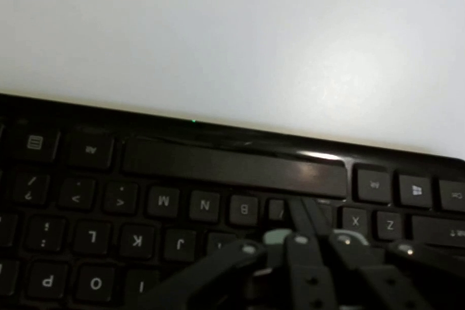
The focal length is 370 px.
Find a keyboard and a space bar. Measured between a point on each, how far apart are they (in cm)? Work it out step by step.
Keyboard: pixel (70, 199), depth ≈ 16.3 cm
Space bar: pixel (156, 158), depth ≈ 17.5 cm
Gap across the image ≈ 4.0 cm
Depth gap = 17.5 - 16.3 = 1.2 cm
Distance = √(gap across the image² + depth gap²) = √(4.0² + 1.2²) = 4.2 cm
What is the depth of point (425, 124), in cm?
22.5
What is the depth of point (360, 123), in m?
0.217
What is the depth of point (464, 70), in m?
0.238
